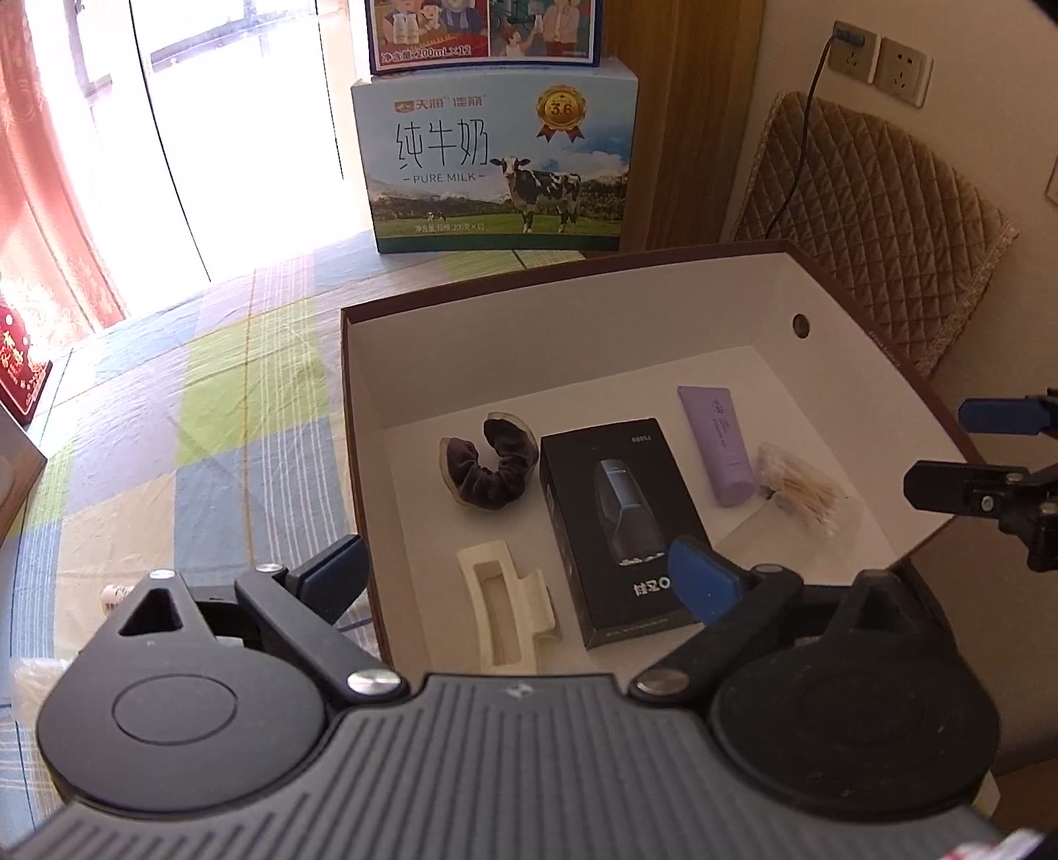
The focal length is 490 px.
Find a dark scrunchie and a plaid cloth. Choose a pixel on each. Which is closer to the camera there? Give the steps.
Dark scrunchie: pixel (475, 485), depth ~ 29.3 cm
Plaid cloth: pixel (189, 431), depth ~ 36.0 cm
Comparison: 29.3 < 36.0
Closer: dark scrunchie
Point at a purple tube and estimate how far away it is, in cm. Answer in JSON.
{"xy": [711, 410], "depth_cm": 35.2}
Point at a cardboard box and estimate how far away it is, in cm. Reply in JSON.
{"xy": [475, 156], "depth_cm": 42.9}
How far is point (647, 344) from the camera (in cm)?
37.5
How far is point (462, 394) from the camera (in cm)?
35.6
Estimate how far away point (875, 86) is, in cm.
43.4
